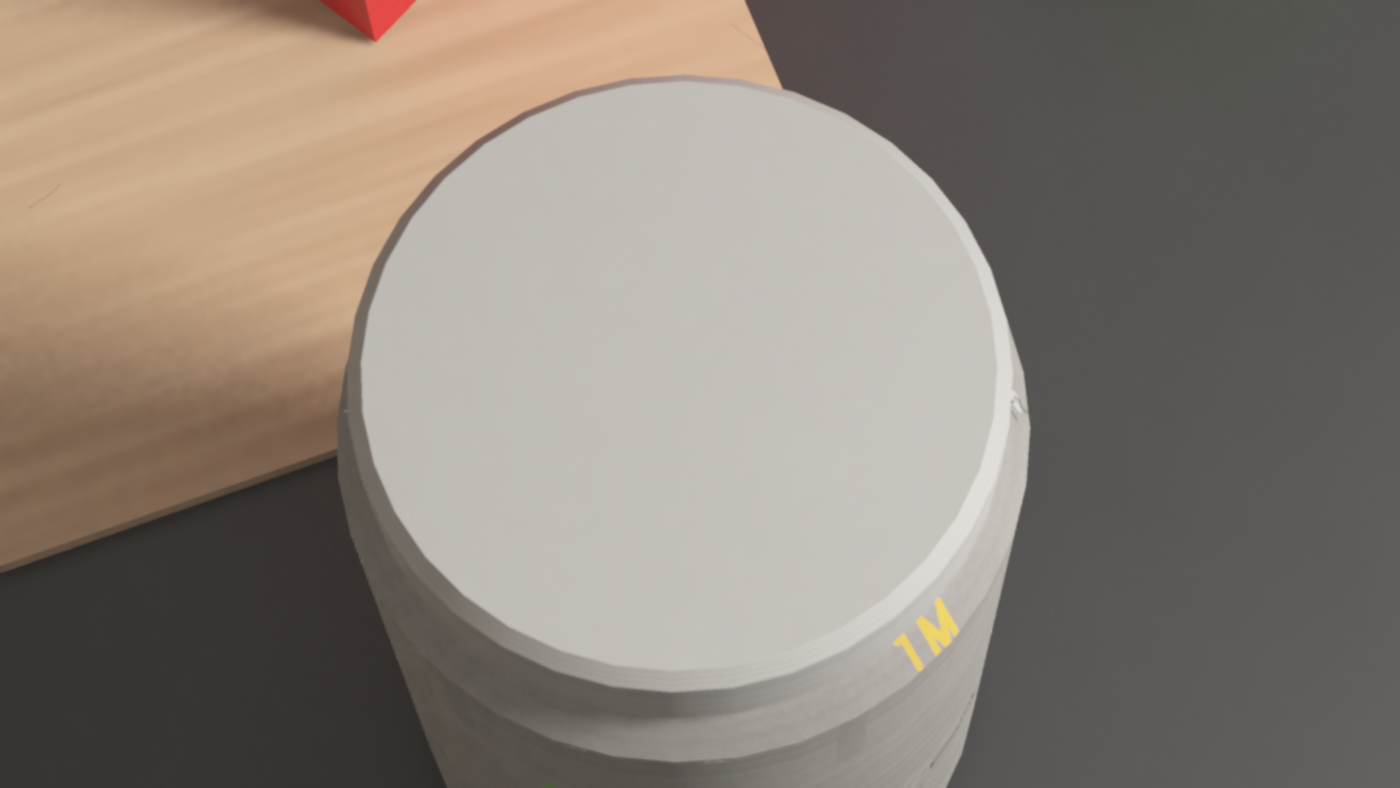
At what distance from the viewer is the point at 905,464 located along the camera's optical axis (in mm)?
365

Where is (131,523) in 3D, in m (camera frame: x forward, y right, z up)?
(0.497, -0.092, -0.021)

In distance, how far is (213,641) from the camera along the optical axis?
1.611 ft

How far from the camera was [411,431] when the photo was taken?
14.47 inches

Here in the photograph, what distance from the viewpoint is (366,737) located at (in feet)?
1.590

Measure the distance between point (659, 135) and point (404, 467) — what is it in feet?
0.175

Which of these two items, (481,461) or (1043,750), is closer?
(481,461)

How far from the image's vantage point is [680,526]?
14.26 inches

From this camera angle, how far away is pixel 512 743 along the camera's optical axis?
0.386 m

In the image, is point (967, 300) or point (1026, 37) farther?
point (1026, 37)

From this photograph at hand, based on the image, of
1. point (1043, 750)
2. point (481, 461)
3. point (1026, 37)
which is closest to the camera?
point (481, 461)

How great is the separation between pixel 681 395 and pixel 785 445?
14 mm

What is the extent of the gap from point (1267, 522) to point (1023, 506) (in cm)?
3.9

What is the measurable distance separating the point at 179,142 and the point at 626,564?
190 mm

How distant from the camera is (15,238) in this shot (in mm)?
515

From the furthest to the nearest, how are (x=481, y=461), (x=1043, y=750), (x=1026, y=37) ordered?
1. (x=1026, y=37)
2. (x=1043, y=750)
3. (x=481, y=461)

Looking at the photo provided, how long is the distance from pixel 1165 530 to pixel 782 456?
0.146 m

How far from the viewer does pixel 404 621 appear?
1.243ft

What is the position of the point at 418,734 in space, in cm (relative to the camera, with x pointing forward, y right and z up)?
(48.5, -4.4, -5.4)

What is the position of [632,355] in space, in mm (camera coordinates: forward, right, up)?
(371, -8, 5)

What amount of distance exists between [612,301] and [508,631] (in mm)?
43

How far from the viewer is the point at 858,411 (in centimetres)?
36.7

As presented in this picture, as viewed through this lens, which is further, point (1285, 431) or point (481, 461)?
point (1285, 431)
